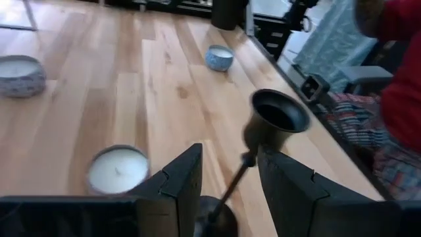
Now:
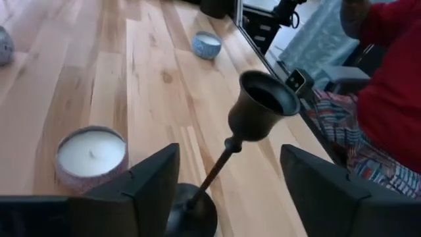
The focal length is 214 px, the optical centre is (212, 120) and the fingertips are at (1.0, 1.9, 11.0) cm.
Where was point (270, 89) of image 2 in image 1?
[280, 106]
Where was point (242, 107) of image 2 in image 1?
[254, 125]
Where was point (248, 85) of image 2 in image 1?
[259, 104]
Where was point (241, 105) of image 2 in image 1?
[253, 123]
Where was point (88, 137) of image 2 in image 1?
[113, 155]
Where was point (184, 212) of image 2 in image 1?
[206, 225]
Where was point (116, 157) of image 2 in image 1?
[139, 173]
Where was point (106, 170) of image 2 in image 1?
[131, 186]
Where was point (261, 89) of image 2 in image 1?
[272, 106]
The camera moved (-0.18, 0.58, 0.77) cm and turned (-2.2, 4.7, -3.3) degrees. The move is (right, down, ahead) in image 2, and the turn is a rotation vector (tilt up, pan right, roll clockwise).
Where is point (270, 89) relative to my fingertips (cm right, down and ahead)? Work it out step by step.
In image 1: (280, 106)
Lens distortion: small
Corrected for the turn = (280, 106) rotated by (2.2, -4.7, 3.3) degrees = (262, 101)
Disparity in y = 101 - 89 = 12 px
Pixels from centre = 101 - 120 = -19 px
Depth = (focal length * move down - pixels from centre * move ahead) / disparity = (214 * 0.58 - (-19) * 0.77) / 12 = (124.12 - (-14.63)) / 12 = 138.75 / 12 = 11.6 cm
Right of the camera = (x - centre x) * depth / focal length = (270 - 212) * 11.6 / 214 = 3.1 cm
Down from the camera = (y - centre y) * depth / focal length = (89 - 120) * 11.6 / 214 = -1.7 cm
From the fingertips = (right, down, depth) - fingertips = (3.1, -1.7, 11.6) - (1.0, 1.9, 11.0) = (2.1, -3.6, 0.6) cm
If I closed now, would that point be between the fingertips? no
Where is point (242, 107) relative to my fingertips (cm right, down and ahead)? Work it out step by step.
In image 1: (254, 125)
Lens distortion: small
Corrected for the turn = (254, 125) rotated by (2.2, -4.7, 3.3) degrees = (236, 119)
Disparity in y = 119 - 107 = 12 px
Pixels from centre = 119 - 120 = -1 px
Depth = (focal length * move down - pixels from centre * move ahead) / disparity = (214 * 0.58 - (-1) * 0.77) / 12 = (124.12 - (-0.77)) / 12 = 124.89 / 12 = 10.4 cm
Right of the camera = (x - centre x) * depth / focal length = (242 - 212) * 10.4 / 214 = 1.5 cm
Down from the camera = (y - centre y) * depth / focal length = (107 - 120) * 10.4 / 214 = -0.6 cm
From the fingertips = (right, down, depth) - fingertips = (1.5, -0.6, 10.4) - (1.0, 1.9, 11.0) = (0.5, -2.5, -0.6) cm
If I closed now, would that point be between the fingertips? no
